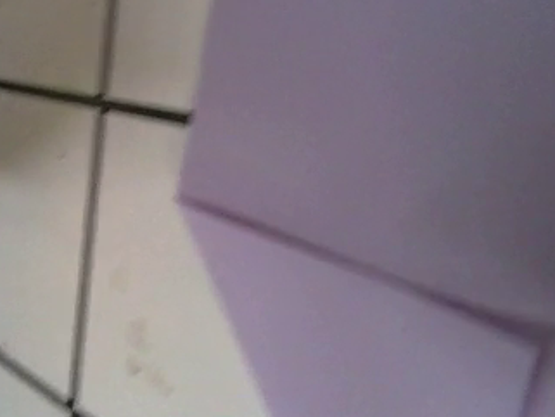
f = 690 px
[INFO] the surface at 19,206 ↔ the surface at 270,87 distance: 11.4 centimetres.
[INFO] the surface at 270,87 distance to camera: 16.1 centimetres.
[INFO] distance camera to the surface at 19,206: 22.8 centimetres.
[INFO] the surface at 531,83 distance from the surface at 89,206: 13.0 centimetres.
